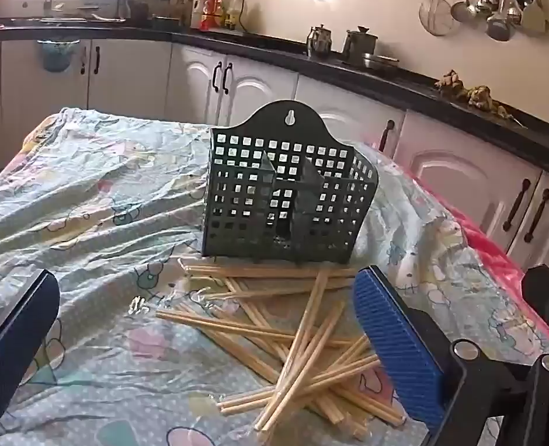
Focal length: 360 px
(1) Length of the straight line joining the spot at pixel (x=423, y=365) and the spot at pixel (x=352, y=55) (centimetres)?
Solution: 147.1 cm
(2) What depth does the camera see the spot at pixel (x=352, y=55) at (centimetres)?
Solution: 133.4 cm
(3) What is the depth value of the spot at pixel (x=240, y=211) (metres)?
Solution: 0.360 m
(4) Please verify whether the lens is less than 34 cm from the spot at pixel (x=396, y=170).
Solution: no
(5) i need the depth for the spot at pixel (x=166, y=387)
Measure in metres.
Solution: 0.233 m
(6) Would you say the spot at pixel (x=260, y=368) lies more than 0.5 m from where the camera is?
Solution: no
